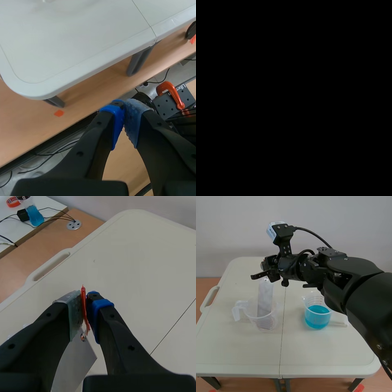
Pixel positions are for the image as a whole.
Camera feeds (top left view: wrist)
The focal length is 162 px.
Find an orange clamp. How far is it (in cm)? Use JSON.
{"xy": [169, 87], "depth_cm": 48.9}
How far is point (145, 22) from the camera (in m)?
0.303
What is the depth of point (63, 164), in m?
0.064
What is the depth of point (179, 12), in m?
0.312
